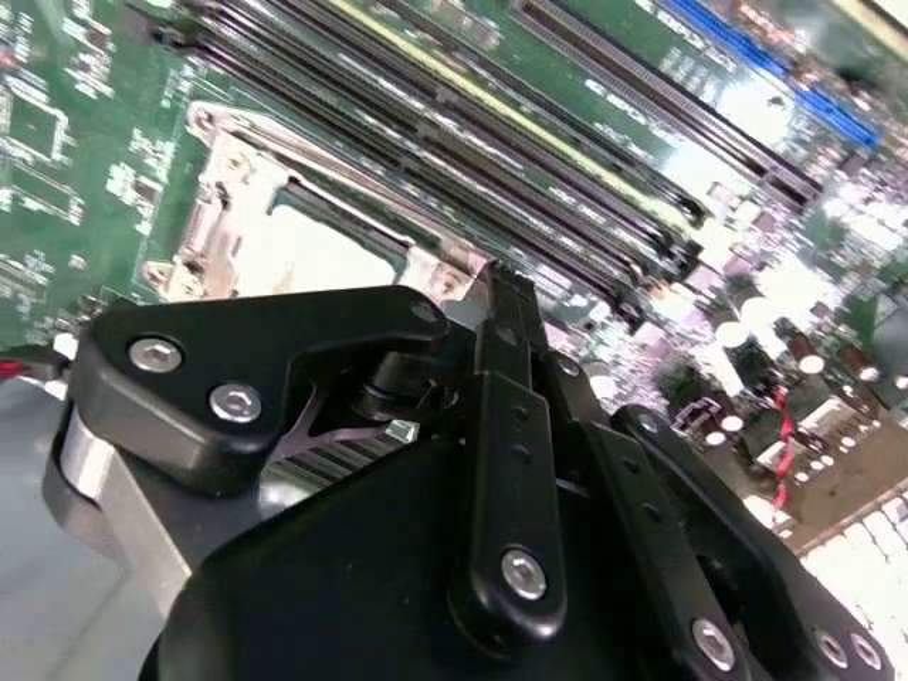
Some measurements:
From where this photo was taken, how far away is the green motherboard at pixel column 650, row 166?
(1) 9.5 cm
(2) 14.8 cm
2
